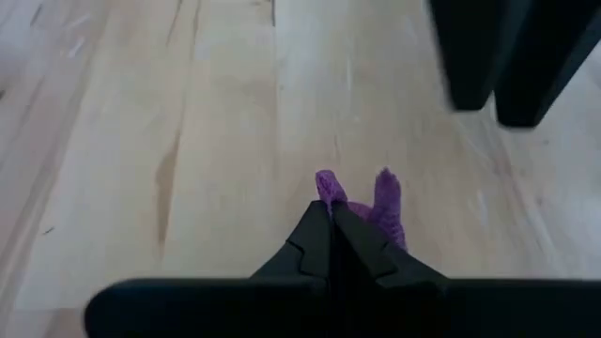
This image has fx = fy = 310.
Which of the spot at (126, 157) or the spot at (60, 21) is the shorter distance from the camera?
The spot at (126, 157).
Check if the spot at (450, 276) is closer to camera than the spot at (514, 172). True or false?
True.
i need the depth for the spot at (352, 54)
17.4 centimetres.
